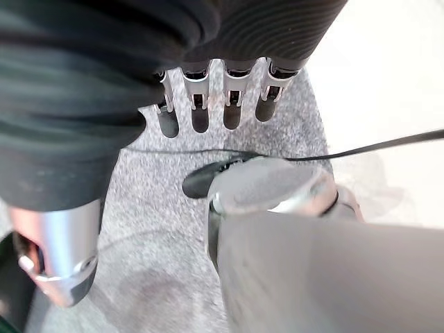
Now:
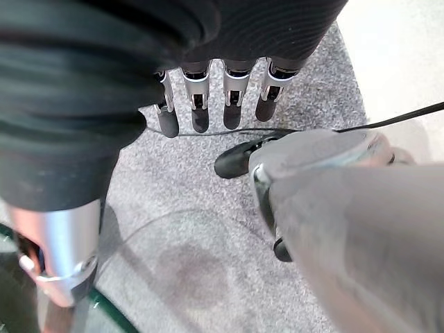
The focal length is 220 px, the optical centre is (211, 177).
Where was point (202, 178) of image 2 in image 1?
[169, 197]
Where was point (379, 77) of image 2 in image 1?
[338, 107]
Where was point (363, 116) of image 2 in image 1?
[324, 142]
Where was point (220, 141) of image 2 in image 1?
[190, 160]
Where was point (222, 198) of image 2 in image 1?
[189, 218]
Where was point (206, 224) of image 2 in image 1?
[172, 247]
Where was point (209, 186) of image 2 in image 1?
[177, 206]
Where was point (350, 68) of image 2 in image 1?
[313, 97]
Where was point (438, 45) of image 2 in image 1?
[392, 80]
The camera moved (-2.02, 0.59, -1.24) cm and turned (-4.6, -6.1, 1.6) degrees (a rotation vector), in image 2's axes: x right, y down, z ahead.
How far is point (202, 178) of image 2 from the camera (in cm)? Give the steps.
Same point in image 1: (169, 197)
Lens distortion: small
Corrected for the turn = (169, 197) rotated by (4.6, 6.1, -1.6) degrees = (193, 180)
Shift in x = 193 - 202 = -9 px, too small to triangulate
Estimated depth: about 56.0 cm
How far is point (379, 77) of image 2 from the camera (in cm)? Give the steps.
Same point in image 1: (338, 107)
Lens distortion: small
Corrected for the turn = (338, 107) rotated by (4.6, 6.1, -1.6) degrees = (374, 77)
Shift in x = 374 - 379 = -5 px, too small to triangulate
Estimated depth: about 47.5 cm
